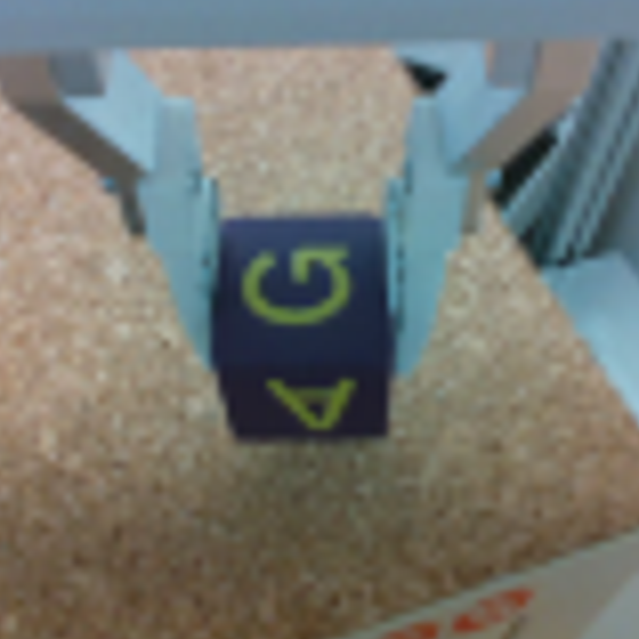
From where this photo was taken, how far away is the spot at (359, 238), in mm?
186 mm
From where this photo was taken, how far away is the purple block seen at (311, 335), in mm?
176 mm
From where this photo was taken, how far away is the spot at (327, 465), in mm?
233 mm
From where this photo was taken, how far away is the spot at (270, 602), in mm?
211 mm
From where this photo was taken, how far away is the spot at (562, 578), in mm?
237 mm
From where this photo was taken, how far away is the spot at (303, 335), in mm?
176 mm
